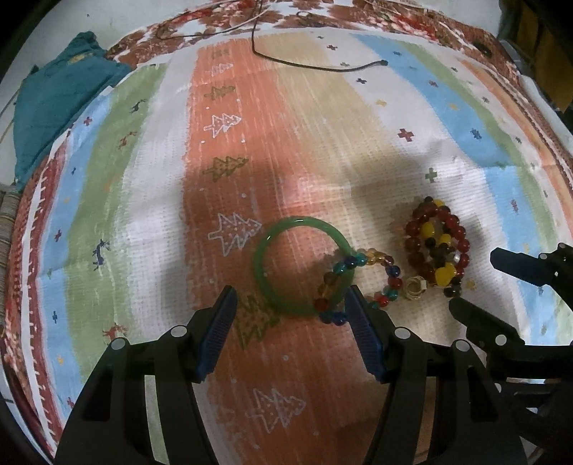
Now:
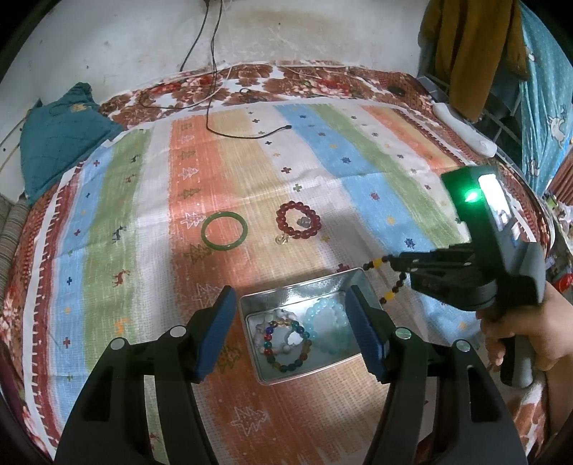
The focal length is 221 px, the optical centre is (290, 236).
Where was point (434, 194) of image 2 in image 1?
[551, 206]
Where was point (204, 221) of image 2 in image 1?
[258, 236]
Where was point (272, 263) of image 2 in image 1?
hidden
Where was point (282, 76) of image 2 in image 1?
[351, 4]
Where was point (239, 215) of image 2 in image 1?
[333, 226]
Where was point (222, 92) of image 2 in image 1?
[272, 15]
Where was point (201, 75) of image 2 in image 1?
[239, 0]
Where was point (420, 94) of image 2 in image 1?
[506, 60]
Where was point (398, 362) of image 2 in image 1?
on the gripper
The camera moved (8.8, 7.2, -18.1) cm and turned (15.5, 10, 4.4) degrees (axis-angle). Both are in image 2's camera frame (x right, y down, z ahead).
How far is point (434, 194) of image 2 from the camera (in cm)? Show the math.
In image 1: (551, 206)
Lens distortion: too large to triangulate
Depth ~ 44.5 cm
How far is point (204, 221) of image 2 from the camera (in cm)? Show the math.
In image 1: (258, 236)
Lens distortion: small
Corrected for the turn = (258, 236) rotated by (-15.5, -10, -4.4) degrees = (217, 303)
Disparity in y = 303 - 221 = 82 px
Pixels from centre = 303 - 236 = 67 px
Depth = (focal length * move down - pixels from centre * move ahead) / disparity = (221 * 7.2 - 67 * (-18.1)) / 82 = (1591.2 - (-1212.7)) / 82 = 2803.9 / 82 = 34.2 cm
